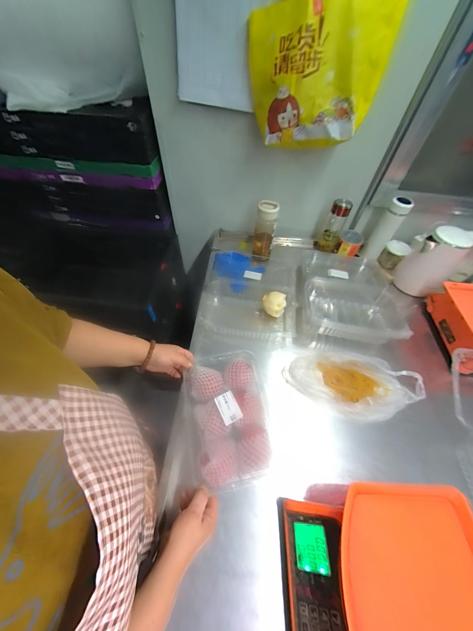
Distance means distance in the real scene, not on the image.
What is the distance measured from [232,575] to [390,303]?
0.749m

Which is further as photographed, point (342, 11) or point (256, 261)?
point (256, 261)

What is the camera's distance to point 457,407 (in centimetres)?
52.3

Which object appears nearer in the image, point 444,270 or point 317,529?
point 317,529

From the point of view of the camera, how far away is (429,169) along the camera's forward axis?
718mm

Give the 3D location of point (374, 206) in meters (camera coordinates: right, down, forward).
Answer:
(0.491, -0.388, 0.818)

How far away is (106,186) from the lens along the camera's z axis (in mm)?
790

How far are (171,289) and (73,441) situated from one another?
1.000 meters

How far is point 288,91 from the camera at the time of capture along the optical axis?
1.774ft

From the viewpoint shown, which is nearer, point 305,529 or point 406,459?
point 305,529

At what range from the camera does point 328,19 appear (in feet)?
1.533

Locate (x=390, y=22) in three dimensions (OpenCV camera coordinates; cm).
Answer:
(32.2, -61.3, 48.0)

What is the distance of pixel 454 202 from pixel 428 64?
440 millimetres

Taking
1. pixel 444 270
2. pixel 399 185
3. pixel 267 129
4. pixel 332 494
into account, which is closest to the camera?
pixel 332 494

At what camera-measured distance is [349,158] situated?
690 millimetres

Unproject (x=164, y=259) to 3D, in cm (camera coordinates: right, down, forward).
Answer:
(-32.2, -25.3, 102.9)

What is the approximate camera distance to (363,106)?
56.8 centimetres

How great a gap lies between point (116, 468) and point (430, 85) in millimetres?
967

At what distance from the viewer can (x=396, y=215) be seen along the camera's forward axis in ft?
2.429

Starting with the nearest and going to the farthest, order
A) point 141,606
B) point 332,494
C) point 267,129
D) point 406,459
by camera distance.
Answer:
point 141,606 < point 332,494 < point 406,459 < point 267,129

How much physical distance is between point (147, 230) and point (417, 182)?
0.969 meters

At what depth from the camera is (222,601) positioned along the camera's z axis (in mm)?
384

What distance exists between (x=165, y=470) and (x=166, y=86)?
993 mm
